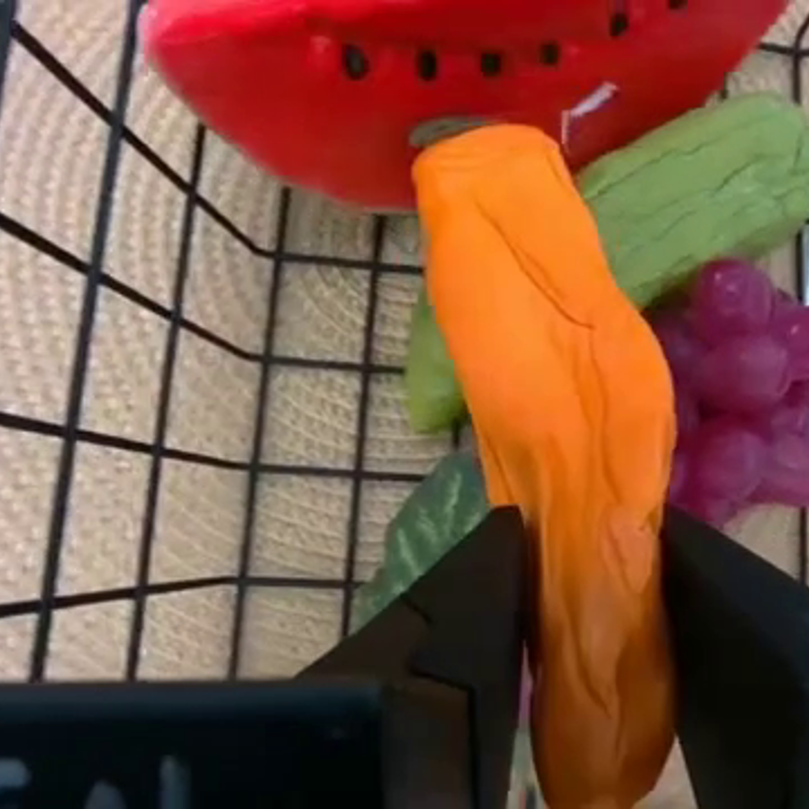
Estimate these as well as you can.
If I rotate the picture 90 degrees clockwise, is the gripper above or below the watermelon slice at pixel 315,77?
below
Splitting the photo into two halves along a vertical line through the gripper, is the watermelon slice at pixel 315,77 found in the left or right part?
left
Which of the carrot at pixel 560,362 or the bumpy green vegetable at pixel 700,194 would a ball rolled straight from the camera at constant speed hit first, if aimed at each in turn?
the carrot
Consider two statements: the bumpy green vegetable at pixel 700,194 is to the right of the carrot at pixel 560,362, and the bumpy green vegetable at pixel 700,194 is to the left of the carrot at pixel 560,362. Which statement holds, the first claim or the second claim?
the first claim
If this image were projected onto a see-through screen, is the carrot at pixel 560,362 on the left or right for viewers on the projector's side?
right
